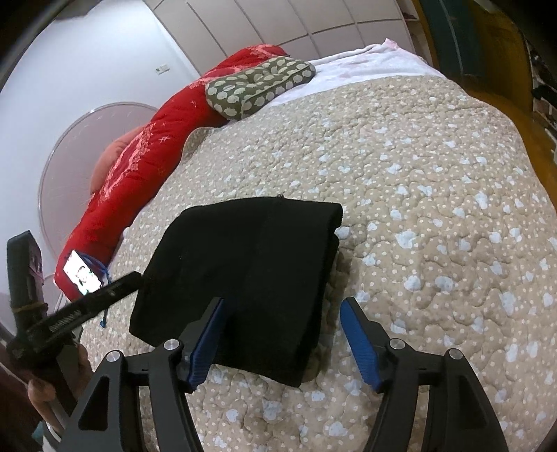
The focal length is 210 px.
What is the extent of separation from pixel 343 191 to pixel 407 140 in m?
0.121

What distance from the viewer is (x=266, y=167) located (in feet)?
1.057

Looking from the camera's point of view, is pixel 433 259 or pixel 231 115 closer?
pixel 433 259

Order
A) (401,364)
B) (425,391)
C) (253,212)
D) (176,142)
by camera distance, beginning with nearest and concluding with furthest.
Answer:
1. (401,364)
2. (425,391)
3. (253,212)
4. (176,142)

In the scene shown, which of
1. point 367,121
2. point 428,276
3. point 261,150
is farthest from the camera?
point 261,150

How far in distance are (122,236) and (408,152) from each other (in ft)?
2.231

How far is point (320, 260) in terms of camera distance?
126 mm

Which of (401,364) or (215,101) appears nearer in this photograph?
(401,364)

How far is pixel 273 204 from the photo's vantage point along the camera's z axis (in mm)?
163

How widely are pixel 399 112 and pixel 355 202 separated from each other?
0.216 metres

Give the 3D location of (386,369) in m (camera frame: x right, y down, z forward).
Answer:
(0.039, 0.045, 0.063)

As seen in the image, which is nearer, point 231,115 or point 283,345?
point 283,345

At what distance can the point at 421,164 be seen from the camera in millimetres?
184

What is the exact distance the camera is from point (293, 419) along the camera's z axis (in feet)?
0.370

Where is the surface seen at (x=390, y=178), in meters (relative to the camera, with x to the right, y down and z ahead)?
(0.113, -0.070, 0.193)

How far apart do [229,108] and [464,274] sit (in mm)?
704

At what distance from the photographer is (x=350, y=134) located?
0.903ft

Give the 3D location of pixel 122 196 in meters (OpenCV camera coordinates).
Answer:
(-0.445, -0.143, 0.478)

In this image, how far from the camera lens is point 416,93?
25.6cm

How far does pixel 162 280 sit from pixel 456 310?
9.64 inches

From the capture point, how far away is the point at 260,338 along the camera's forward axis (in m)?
0.117

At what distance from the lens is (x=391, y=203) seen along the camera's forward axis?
17.5 centimetres

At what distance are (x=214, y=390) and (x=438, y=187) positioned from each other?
0.900ft
